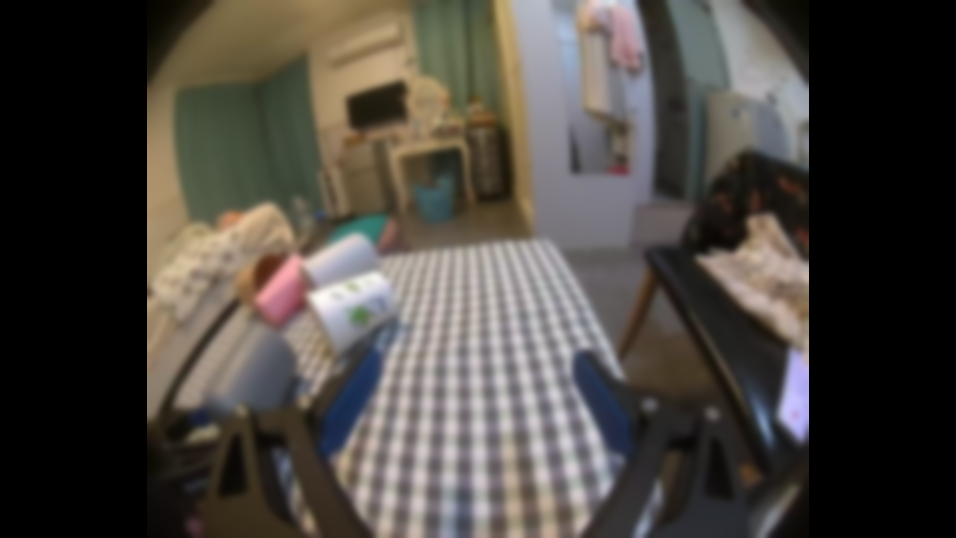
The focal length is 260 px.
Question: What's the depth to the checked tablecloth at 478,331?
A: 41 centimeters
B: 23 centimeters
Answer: B: 23 centimeters

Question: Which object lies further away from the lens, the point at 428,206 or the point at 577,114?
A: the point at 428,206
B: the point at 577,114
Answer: A: the point at 428,206

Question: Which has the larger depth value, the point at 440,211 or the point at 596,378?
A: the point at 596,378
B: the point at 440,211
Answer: B: the point at 440,211

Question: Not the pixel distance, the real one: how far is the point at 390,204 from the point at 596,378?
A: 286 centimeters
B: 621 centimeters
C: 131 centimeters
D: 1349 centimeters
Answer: A: 286 centimeters

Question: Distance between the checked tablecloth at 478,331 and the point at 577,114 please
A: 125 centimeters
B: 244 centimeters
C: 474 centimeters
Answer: A: 125 centimeters

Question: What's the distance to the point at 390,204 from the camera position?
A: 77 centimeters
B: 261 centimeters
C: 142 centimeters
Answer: B: 261 centimeters

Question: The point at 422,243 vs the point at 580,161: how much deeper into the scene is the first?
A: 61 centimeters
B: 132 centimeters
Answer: A: 61 centimeters

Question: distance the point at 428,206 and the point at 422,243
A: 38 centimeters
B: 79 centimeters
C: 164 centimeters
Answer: A: 38 centimeters

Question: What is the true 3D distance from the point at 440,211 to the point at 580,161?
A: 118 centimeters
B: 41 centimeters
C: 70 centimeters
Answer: A: 118 centimeters

